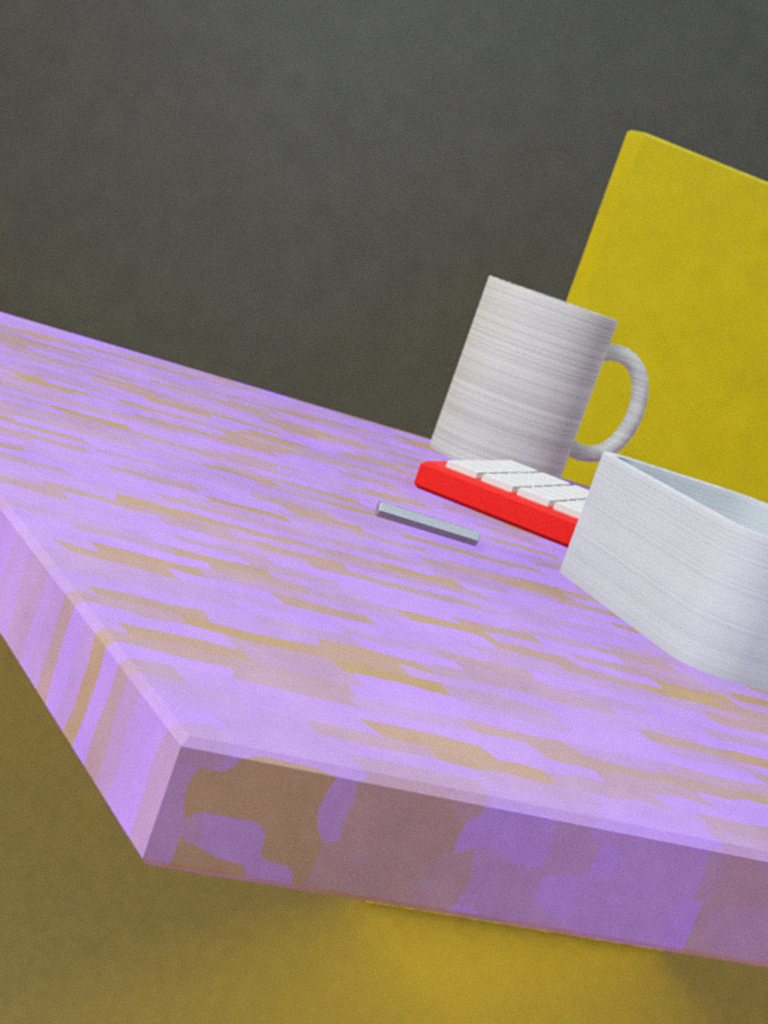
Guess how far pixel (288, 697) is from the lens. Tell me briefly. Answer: 457mm or so.
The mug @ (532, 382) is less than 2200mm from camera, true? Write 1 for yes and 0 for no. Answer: 1
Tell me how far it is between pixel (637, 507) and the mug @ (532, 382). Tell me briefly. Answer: Close to 330mm.
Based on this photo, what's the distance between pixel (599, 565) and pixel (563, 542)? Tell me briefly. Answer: Roughly 116mm.
